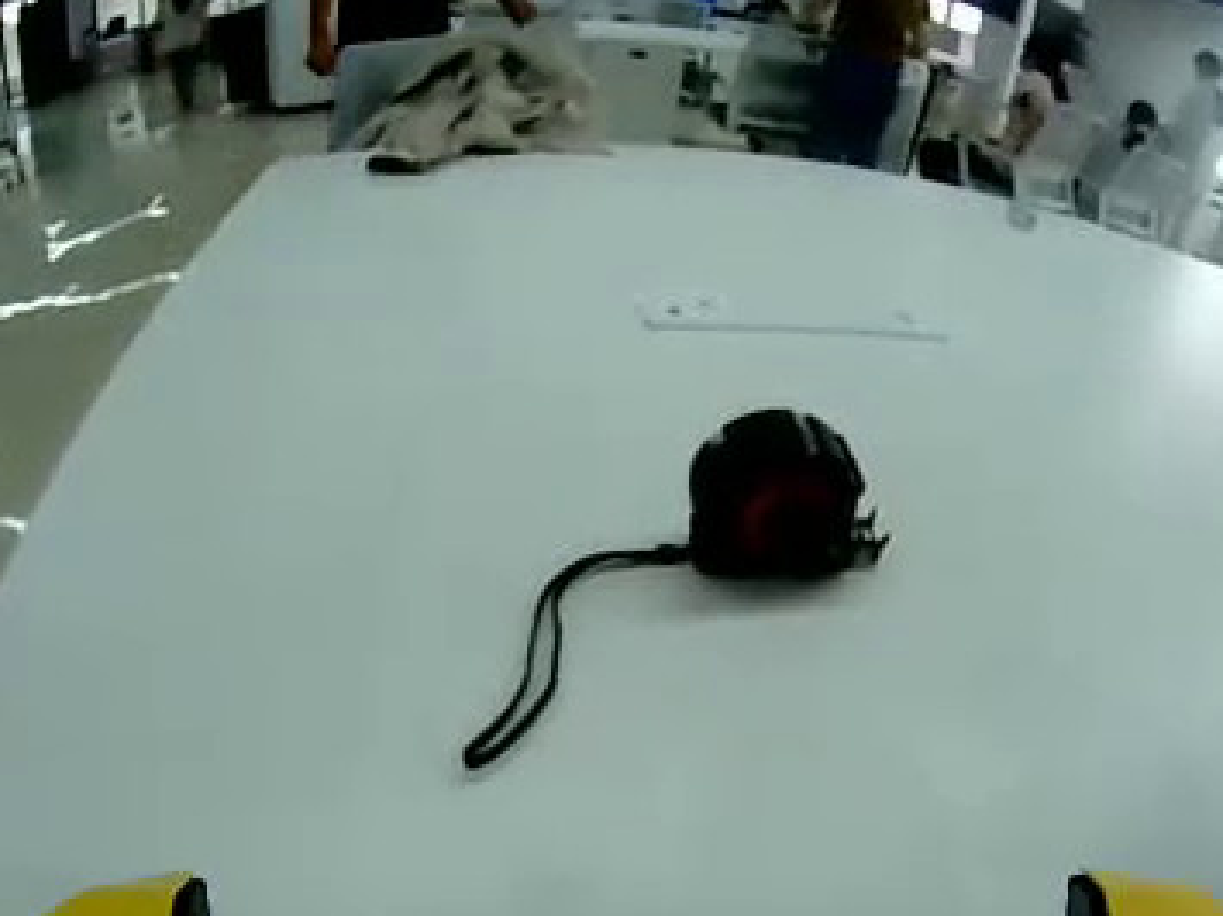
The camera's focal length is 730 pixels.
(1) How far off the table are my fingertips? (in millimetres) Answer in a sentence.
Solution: The fingertips are 163 mm off the table.
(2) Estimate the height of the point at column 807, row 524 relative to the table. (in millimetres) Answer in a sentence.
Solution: Measured up from the table, the point at column 807, row 524 is at 43 mm.
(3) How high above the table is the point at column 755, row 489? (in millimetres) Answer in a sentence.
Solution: Relative to the table, the height of the point at column 755, row 489 is 65 mm.
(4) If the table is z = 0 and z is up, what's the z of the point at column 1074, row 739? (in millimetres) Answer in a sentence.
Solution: Measured up from the table, the point at column 1074, row 739 is at 0 mm.
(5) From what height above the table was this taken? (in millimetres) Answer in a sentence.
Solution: The lens's height over the table is 283 mm.
